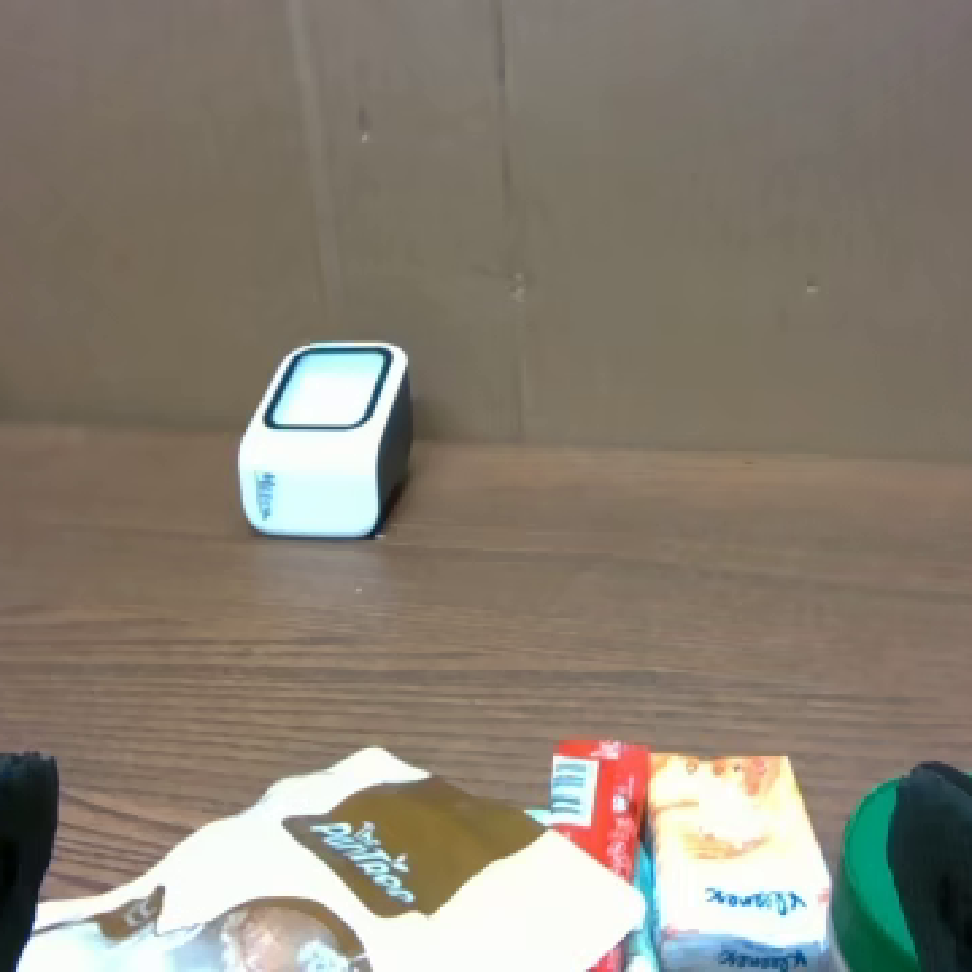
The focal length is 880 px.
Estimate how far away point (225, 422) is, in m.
0.730
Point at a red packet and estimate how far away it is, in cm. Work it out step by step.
Location: (600, 770)
Edge pixels: (552, 800), (640, 814)
Apparent size = sqrt((640 - 552)^2 + (814 - 800)^2) = 89 px
Actual size ≈ 2.9 cm
Distance = focal length * actual size / apparent size = 880 * 2.9 / 89 = 28.7 cm
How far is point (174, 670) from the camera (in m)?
0.430
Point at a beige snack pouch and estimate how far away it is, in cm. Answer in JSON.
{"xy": [379, 873], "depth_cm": 27.0}
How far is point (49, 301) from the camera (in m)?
0.732
